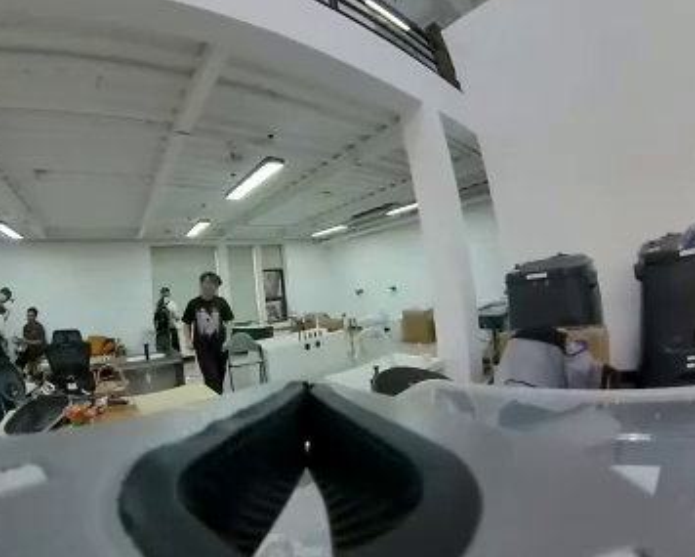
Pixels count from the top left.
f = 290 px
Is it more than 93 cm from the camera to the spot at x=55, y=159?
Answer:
yep
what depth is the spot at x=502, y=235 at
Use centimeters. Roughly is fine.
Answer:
252 cm
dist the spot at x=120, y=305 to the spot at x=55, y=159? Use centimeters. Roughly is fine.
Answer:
329 cm
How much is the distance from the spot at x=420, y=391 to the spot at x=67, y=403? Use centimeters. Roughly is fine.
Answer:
177 cm
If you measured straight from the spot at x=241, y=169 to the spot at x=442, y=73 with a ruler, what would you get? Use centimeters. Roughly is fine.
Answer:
253 cm
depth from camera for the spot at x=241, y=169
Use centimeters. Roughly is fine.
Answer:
313 cm
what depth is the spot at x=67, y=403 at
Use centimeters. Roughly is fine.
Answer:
112 cm
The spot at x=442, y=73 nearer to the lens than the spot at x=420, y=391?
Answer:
nope
